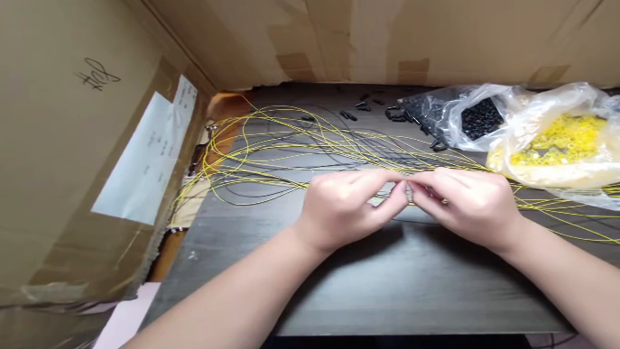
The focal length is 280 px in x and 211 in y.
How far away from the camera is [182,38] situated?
0.464m

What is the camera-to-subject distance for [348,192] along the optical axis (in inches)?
10.24

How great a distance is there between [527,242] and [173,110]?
49.4 centimetres

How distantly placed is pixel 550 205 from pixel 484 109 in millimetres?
225

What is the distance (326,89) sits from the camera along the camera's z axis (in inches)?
21.40

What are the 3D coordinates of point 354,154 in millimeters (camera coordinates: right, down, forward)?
(68, -40, 432)

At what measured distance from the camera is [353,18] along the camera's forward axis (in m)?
0.375

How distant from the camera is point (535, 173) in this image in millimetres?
328

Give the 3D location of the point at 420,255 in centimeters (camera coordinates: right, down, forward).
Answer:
(12.9, 12.3, 33.3)

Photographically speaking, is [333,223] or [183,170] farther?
[183,170]

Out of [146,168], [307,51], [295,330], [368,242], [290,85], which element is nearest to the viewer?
[295,330]

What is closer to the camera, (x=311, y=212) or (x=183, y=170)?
(x=311, y=212)

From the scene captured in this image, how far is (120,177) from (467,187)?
36.6cm

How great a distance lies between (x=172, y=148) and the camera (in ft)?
1.489

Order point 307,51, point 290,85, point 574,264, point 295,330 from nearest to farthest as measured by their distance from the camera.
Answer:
point 574,264, point 295,330, point 307,51, point 290,85

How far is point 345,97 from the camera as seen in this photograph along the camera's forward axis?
518 mm

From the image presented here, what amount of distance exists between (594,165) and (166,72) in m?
0.622

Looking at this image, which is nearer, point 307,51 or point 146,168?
point 146,168

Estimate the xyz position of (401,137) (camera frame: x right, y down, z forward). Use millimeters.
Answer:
(146, -77, 435)

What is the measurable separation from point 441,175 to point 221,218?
294 millimetres

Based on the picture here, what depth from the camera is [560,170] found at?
317mm

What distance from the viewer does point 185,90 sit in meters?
0.493

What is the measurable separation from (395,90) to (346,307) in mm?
448
